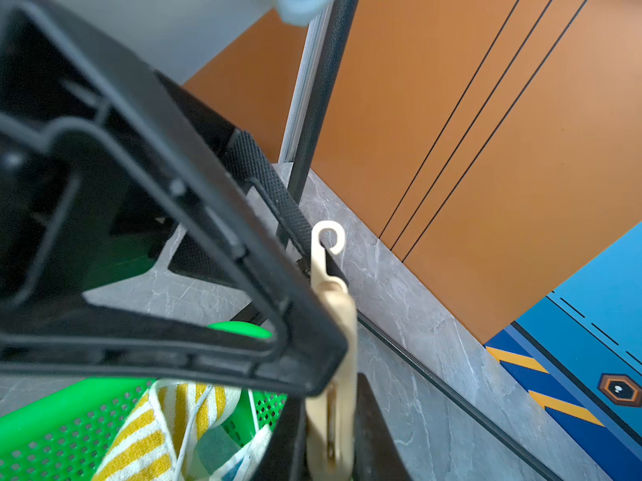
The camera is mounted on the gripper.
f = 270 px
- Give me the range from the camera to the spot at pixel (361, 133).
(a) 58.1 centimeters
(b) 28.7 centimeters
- a
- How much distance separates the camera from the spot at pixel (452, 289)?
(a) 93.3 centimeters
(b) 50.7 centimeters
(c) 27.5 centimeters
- b
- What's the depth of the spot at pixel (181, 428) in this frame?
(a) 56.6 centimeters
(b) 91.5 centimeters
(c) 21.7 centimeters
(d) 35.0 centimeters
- c
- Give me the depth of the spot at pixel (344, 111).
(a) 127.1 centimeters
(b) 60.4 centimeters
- b
